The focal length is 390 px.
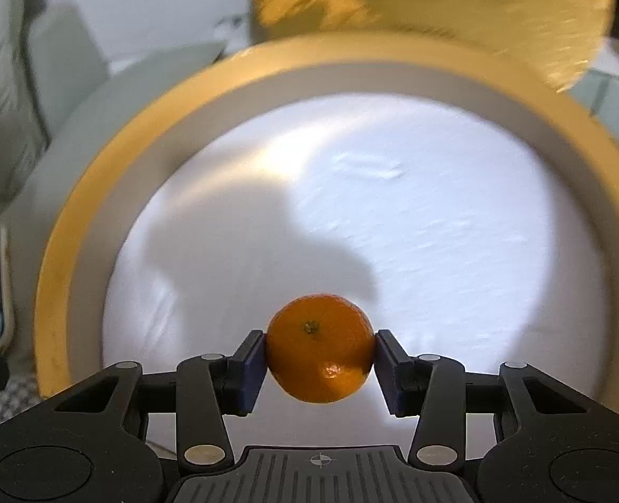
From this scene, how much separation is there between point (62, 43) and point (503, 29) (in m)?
0.618

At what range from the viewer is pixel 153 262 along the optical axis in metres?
0.273

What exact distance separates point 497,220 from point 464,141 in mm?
76

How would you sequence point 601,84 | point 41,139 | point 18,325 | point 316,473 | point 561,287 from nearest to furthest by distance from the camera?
point 316,473 → point 561,287 → point 18,325 → point 601,84 → point 41,139

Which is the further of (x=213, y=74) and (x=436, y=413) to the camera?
(x=213, y=74)

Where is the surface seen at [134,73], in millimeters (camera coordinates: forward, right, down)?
(437, -228, -229)

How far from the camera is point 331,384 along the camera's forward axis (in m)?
0.122

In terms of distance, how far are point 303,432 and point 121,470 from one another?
157mm

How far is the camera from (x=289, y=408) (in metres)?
0.201

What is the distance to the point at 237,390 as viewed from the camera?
0.099 meters

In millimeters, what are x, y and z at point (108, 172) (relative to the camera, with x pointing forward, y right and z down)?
(261, -149, -58)

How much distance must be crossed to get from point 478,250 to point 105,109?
43.0 cm

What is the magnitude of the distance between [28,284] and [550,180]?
1.466 ft

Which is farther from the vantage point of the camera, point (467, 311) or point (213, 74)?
point (213, 74)

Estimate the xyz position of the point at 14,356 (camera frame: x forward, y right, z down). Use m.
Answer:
(0.265, -0.259, 0.090)

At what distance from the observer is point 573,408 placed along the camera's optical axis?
0.066m

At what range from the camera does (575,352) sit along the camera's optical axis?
183mm

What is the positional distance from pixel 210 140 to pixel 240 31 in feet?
0.824

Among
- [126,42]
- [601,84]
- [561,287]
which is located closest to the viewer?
[561,287]

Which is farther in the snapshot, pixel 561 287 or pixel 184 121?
pixel 184 121

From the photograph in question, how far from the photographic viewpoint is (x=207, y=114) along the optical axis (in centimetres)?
31.1

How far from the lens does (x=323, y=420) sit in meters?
0.195

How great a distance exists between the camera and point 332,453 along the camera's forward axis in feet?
0.196
